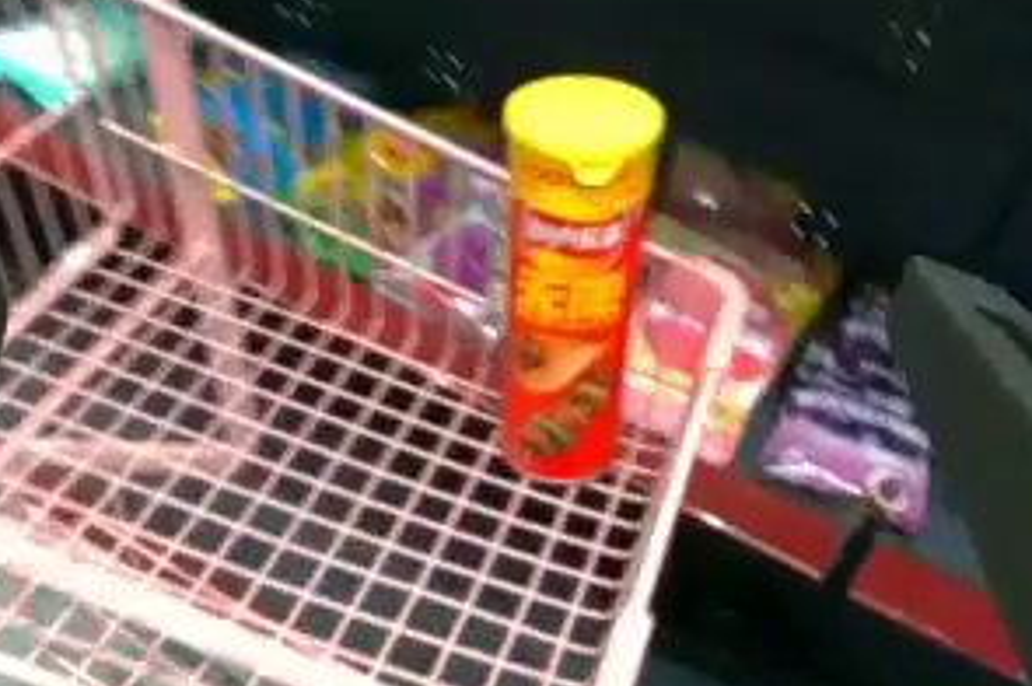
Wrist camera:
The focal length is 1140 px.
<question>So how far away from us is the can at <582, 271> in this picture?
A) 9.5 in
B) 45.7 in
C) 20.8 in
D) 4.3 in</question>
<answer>C</answer>
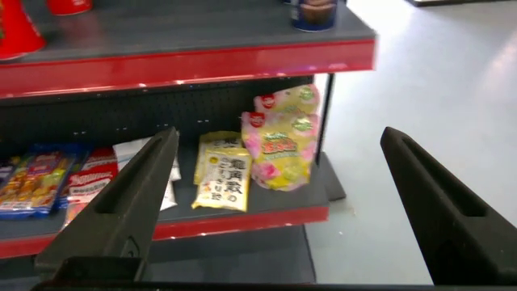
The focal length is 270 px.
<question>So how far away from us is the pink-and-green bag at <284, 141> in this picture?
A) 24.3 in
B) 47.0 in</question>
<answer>A</answer>
